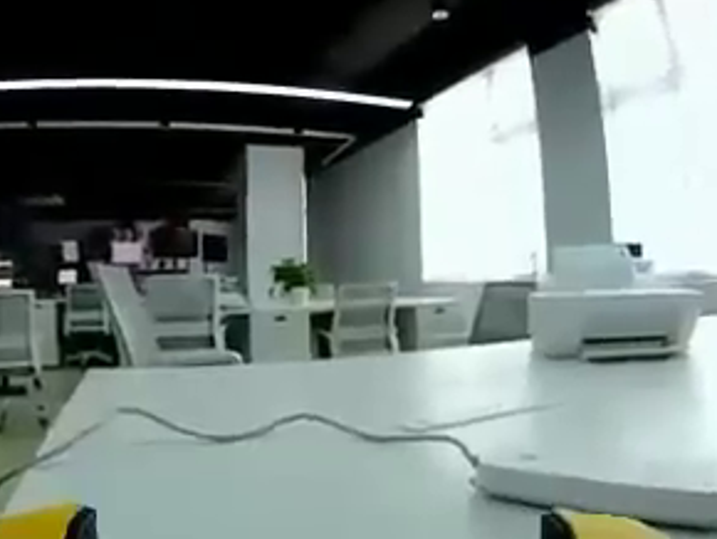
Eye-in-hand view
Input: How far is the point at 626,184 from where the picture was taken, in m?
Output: 2.948 metres
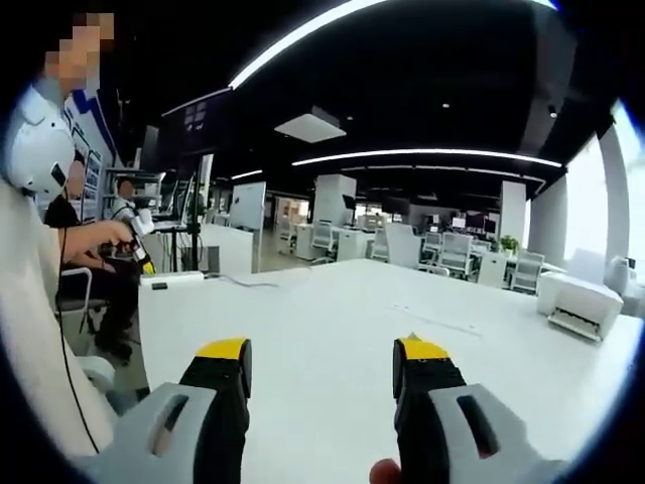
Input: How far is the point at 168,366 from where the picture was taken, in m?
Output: 0.219 metres
